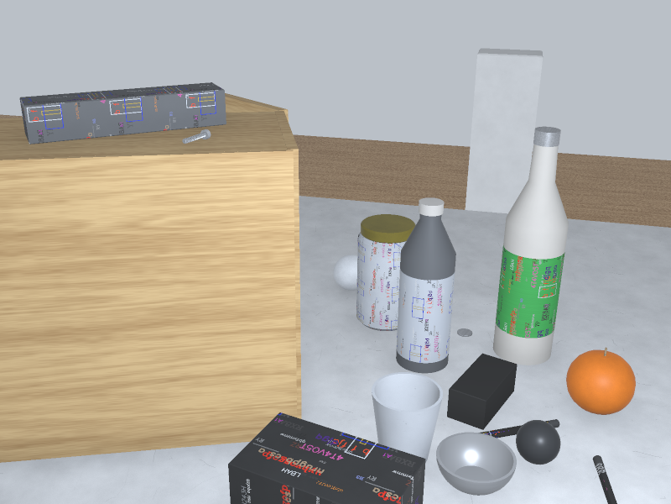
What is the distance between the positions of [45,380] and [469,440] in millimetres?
441

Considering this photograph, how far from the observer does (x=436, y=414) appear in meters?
0.779

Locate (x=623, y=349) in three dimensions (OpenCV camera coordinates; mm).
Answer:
(388, 132, 1029)

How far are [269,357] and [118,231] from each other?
204mm

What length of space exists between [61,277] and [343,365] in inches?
15.41

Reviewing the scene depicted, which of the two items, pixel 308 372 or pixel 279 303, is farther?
pixel 308 372

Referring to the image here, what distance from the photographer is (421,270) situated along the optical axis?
3.010 feet

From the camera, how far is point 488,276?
4.070 ft

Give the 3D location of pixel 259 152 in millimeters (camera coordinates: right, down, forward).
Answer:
(-71, -93, 715)

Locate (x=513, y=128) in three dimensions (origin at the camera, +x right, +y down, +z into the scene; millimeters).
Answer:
(545, -376, 2338)

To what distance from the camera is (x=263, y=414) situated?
830 millimetres

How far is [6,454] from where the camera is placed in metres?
0.802

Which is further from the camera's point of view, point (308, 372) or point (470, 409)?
point (308, 372)

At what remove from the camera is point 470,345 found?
3.401 feet

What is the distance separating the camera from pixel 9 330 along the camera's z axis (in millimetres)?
748

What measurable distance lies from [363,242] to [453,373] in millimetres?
210

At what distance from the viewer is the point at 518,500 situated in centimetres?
75.8

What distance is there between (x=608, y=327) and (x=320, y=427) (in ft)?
1.707

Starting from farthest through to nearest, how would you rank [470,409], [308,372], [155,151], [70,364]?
[308,372], [470,409], [70,364], [155,151]

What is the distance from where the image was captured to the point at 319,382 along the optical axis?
95.0 cm

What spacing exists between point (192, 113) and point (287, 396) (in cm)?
31.5

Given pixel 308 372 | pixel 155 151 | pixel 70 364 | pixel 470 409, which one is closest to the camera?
pixel 155 151

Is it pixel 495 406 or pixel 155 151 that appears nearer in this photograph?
pixel 155 151
